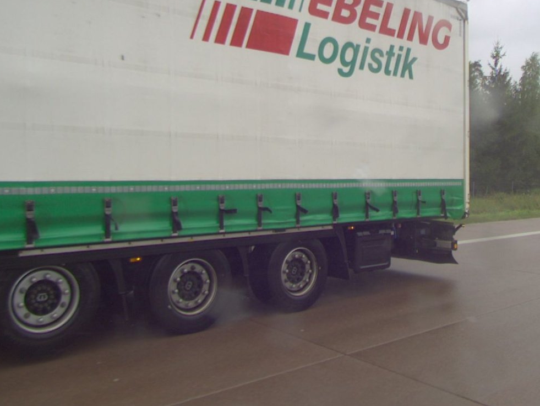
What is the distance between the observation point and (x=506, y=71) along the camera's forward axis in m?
43.6

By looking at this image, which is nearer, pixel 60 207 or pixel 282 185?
pixel 60 207

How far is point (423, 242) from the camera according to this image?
7220 millimetres

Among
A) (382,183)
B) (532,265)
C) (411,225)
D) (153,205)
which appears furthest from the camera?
(532,265)

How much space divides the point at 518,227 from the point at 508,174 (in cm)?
3140

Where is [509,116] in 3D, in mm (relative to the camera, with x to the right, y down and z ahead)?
(20641, -7129, 45074)

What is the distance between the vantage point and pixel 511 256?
9934mm

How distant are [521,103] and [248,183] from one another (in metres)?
46.0

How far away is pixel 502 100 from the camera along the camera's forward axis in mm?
44360

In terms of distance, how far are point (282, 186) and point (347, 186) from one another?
955mm

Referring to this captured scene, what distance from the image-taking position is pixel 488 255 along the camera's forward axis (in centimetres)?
1005

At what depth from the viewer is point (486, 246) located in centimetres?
1138

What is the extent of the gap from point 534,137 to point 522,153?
6243mm

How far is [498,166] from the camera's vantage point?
43.8m

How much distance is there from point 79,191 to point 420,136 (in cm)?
447

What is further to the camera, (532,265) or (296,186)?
(532,265)

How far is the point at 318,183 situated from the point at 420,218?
6.22ft

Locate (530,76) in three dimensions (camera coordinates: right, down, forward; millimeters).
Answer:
(24625, -11464, 49025)

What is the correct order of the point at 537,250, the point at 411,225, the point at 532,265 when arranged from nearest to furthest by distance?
the point at 411,225 < the point at 532,265 < the point at 537,250

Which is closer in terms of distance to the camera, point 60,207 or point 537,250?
point 60,207

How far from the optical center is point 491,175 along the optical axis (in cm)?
4324

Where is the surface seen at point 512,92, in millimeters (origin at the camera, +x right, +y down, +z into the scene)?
(22830, -9900, 49126)

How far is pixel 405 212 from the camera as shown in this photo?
705 centimetres
